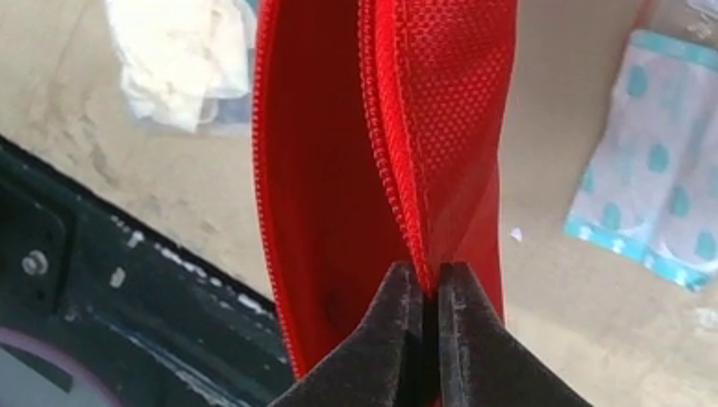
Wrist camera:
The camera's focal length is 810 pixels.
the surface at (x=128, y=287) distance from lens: 17.7 inches
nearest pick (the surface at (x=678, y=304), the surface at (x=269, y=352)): the surface at (x=678, y=304)
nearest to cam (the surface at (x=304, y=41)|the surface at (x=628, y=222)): the surface at (x=304, y=41)
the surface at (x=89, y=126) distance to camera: 17.1 inches
